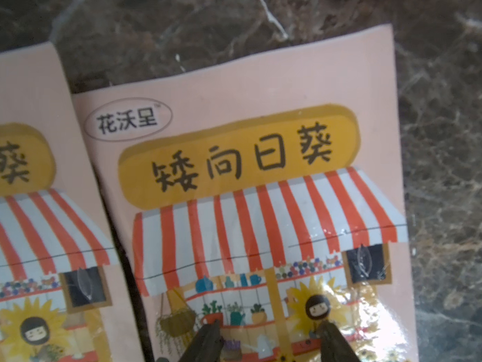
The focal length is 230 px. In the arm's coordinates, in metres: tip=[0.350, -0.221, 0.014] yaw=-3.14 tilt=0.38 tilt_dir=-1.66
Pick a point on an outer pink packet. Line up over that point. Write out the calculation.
Outer pink packet: at (261, 200)
Where the gripper would land: (267, 337)
Offset right in the picture ≈ -0.002 m
Offset up in the picture ≈ 0.053 m
Picture right, in the arm's axes = (cos(yaw), sin(yaw)) = (cos(-3.14), sin(-3.14)) = (-1.000, -0.002)
Picture up, in the arm's axes = (-sin(yaw), cos(yaw)) = (0.002, -1.000)
Move = offset right × picture right + offset up × picture up = -0.002 × (-1.000, -0.002) + 0.053 × (0.002, -1.000) = (0.002, -0.053) m
New position = tip + move = (0.350, -0.221) + (0.002, -0.053) = (0.352, -0.274) m
Length of the move = √(0.002² + (-0.053)²) = 0.053 m
Lined up before the move (within 0.02 m)? 0.053 ≥ 0.02, so no
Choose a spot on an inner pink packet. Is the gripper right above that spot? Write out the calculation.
Inner pink packet: at (11, 233)
Where the gripper would land: (267, 337)
Offset right in the picture ≈ -0.095 m
Offset up in the picture ≈ 0.042 m
Picture right, in the arm's axes = (cos(yaw), sin(yaw)) = (cos(-3.14), sin(-3.14)) = (-1.000, -0.002)
Picture up, in the arm's axes = (-sin(yaw), cos(yaw)) = (0.002, -1.000)
Move = offset right × picture right + offset up × picture up = -0.095 × (-1.000, -0.002) + 0.042 × (0.002, -1.000) = (0.095, -0.042) m
New position = tip + move = (0.350, -0.221) + (0.095, -0.042) = (0.445, -0.263) m
Length of the move = √(0.095² + (-0.042)²) = 0.104 m
Lined up (within 0.02 m)? 0.104 ≥ 0.02, so no
